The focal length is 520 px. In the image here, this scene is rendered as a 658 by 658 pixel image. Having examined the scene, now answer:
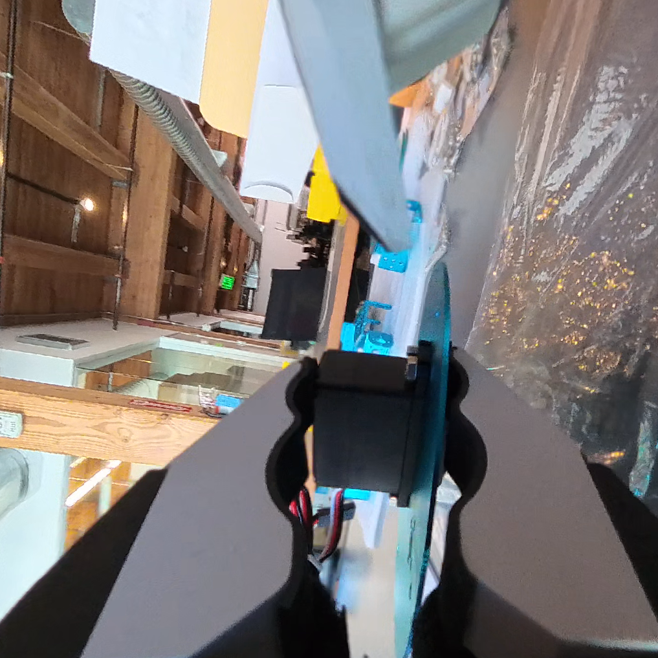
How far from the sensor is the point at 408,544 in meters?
0.14

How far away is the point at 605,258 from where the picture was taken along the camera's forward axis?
0.523 feet

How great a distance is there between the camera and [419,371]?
140mm

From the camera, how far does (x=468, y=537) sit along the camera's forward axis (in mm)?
73

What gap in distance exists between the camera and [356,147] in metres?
0.12

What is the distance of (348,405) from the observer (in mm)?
142

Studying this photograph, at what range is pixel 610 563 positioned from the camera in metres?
0.07

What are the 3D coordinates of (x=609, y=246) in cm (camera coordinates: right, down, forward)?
(8.8, -2.4, 16.0)

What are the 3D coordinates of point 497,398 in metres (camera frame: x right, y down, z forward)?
(0.037, 0.016, 0.108)

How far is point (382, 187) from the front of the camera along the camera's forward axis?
0.415 ft

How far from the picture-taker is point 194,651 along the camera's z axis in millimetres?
60

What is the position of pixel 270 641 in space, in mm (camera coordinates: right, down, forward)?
(-8, 42, 65)
